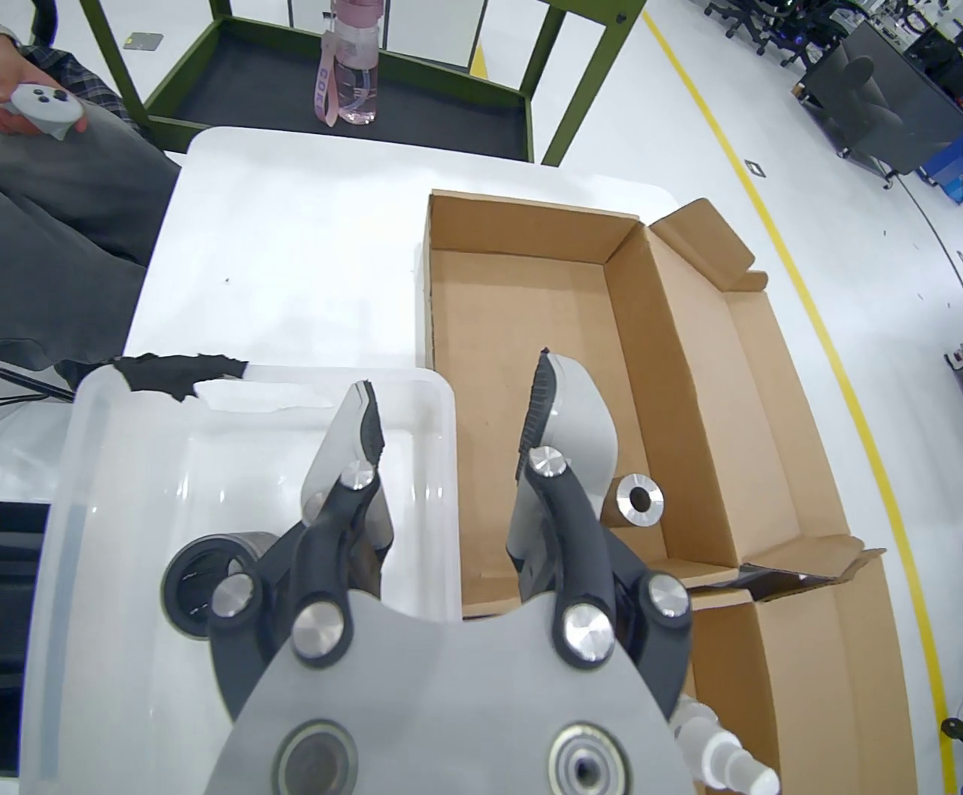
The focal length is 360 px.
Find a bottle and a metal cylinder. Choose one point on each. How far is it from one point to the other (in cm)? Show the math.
Bottle: at (356, 17), depth ≈ 52.0 cm
Metal cylinder: at (633, 501), depth ≈ 27.3 cm
Difference across the image ≈ 72.1 cm
Depth difference = 52.0 − 27.3 = 24.7 cm
Total distance = √(difference across the image² + depth difference²) = √(72.1² + 24.7²) = 76.2 cm
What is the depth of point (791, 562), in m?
0.248
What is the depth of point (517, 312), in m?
0.360
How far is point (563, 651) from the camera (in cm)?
5.4
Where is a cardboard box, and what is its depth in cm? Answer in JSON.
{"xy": [663, 310], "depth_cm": 32.4}
